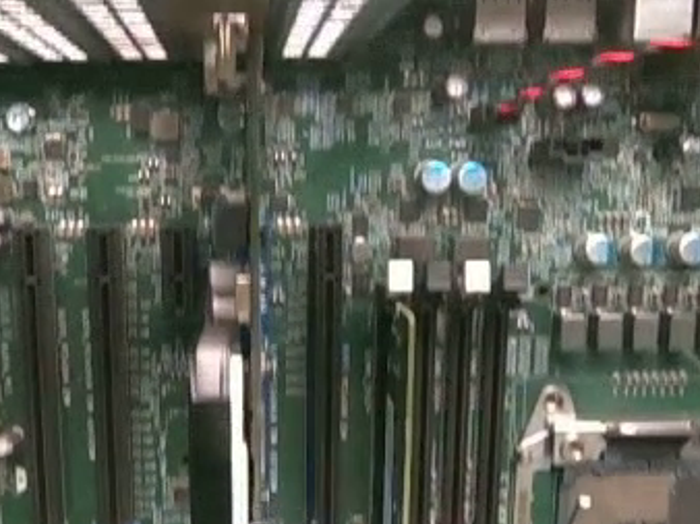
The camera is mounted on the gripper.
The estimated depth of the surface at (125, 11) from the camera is 0.153 metres.
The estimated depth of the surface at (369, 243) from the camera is 0.235 metres.
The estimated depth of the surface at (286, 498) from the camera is 0.237 metres.
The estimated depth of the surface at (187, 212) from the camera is 0.226 metres.
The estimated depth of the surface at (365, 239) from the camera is 0.234 metres.
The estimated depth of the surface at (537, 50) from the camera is 0.230 metres.
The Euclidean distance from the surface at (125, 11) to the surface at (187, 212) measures 0.080 metres.
